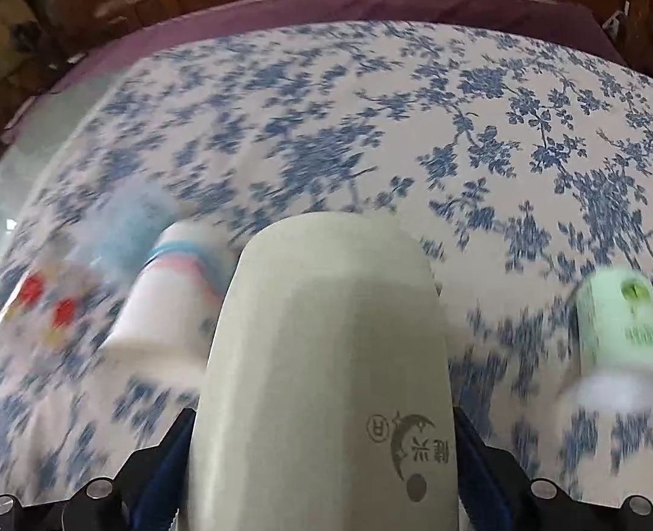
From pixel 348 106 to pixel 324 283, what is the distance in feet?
0.88

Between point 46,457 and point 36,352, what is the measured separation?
0.10m

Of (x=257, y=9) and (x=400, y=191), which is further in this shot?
(x=257, y=9)

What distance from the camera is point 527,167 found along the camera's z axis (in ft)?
0.82

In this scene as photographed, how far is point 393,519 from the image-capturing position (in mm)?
69

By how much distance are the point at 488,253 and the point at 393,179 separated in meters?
0.09

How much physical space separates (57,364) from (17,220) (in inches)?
11.77

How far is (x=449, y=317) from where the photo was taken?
0.20 meters

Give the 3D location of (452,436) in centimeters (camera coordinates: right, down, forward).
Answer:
(3.4, 4.5, 8.7)

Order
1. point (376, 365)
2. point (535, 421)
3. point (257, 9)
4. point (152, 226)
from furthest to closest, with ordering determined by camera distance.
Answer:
point (257, 9) > point (152, 226) > point (535, 421) > point (376, 365)

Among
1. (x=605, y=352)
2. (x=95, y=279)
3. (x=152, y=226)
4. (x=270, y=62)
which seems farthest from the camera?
(x=270, y=62)

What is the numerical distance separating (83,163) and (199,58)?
227mm

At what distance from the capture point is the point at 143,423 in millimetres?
206

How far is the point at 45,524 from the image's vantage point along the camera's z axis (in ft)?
0.16

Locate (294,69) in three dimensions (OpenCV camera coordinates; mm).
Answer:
(-35, -225, 381)

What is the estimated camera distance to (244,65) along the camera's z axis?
0.41 m

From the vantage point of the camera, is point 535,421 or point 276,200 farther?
point 276,200

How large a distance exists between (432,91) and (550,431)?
300 millimetres

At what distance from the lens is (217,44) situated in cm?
48.3

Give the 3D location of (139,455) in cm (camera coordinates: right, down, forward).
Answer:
(-5.0, 4.9, 8.0)

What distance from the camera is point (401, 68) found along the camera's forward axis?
1.131ft

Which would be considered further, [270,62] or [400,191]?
[270,62]

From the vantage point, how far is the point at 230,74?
41.0 cm
